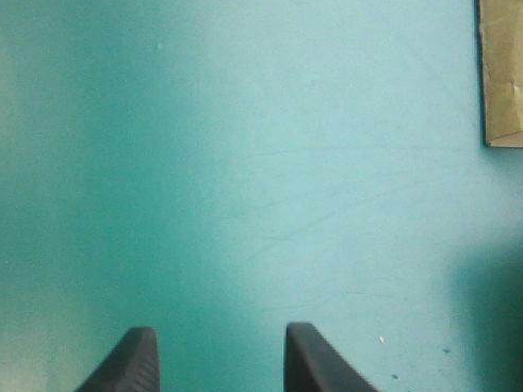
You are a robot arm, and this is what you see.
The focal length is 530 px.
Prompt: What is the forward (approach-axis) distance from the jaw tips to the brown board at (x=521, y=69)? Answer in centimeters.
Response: about 18.0 cm

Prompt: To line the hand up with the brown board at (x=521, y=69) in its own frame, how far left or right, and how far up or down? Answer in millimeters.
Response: right 156 mm, up 50 mm

